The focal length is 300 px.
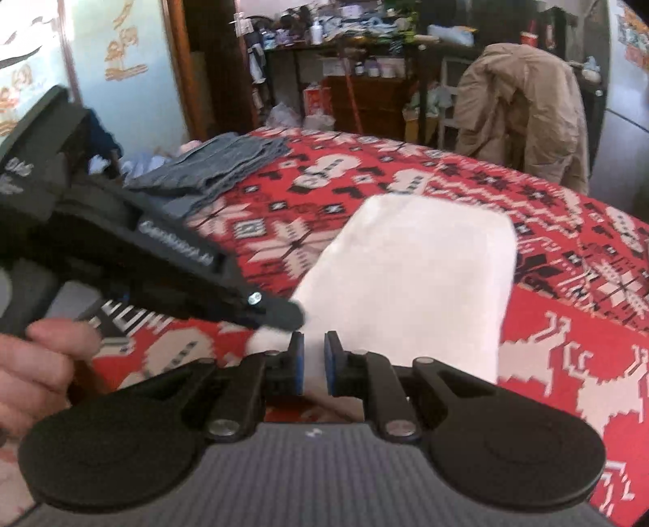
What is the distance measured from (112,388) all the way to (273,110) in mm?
2171

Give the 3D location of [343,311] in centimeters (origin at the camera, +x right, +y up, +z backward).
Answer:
(1.8, -2.5, -16.9)

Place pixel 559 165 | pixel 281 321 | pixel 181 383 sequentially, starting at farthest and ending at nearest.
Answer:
pixel 559 165 → pixel 281 321 → pixel 181 383

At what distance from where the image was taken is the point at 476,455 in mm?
42

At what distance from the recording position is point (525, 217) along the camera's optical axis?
0.31m

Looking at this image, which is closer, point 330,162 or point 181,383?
point 181,383

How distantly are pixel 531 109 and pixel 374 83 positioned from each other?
40.85 inches

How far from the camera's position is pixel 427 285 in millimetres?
185

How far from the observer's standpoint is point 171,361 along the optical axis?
0.674 ft

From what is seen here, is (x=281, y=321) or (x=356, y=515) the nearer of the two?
(x=356, y=515)

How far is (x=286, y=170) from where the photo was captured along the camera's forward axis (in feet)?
1.44

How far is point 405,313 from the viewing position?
6.47 inches

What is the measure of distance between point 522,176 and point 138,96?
1.77 m

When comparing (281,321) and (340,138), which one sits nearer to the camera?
(281,321)

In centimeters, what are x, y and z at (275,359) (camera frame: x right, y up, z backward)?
(-1.2, -3.1, -9.6)

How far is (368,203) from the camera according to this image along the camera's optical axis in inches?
10.30

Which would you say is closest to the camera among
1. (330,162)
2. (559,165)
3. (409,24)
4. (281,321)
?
(281,321)

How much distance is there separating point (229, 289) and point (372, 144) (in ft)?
1.53

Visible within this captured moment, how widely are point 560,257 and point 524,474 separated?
0.32 metres

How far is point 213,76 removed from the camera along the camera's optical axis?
2159 mm

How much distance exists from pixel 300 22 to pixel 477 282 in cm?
221.5

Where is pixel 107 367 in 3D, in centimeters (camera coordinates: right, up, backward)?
(-17.2, -8.5, -20.0)

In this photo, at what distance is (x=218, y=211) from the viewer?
1.204 ft
